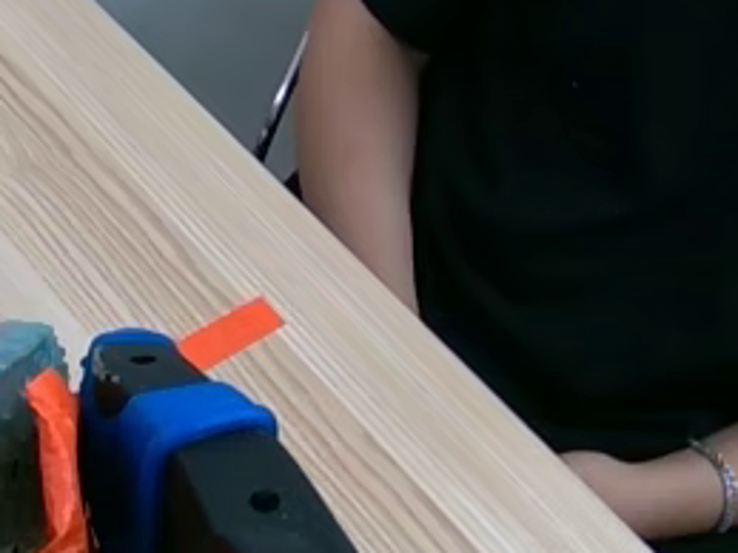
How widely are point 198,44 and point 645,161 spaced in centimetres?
51.2

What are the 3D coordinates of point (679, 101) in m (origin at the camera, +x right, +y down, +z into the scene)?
(0.169, -0.096, 0.662)

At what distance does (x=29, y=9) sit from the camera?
634 millimetres

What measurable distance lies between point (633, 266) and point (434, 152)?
0.147m

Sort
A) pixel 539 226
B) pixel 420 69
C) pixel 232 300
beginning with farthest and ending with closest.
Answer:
pixel 420 69 → pixel 539 226 → pixel 232 300

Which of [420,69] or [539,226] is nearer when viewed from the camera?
[539,226]

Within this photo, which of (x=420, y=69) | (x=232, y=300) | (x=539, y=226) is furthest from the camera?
(x=420, y=69)

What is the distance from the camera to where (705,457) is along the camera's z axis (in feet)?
2.357

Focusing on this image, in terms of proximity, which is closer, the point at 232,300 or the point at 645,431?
the point at 232,300

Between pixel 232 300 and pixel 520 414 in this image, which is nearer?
pixel 232 300

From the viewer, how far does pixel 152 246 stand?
55.5 cm

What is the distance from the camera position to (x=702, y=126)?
662 mm

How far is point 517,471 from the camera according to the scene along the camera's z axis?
54.3 centimetres

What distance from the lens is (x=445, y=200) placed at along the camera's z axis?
0.749m

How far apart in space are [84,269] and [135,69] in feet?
0.499

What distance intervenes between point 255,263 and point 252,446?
1.561ft

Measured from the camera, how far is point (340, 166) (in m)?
0.748

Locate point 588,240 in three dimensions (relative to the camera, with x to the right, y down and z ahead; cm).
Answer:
(12.9, -2.1, 70.9)

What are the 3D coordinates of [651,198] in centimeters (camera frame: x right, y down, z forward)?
(16.0, -4.4, 68.7)

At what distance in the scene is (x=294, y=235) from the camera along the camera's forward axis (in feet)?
1.941

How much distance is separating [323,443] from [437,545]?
2.68 inches

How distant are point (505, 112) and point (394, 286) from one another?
127 mm

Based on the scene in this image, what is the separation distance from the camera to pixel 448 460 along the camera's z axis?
53.3cm
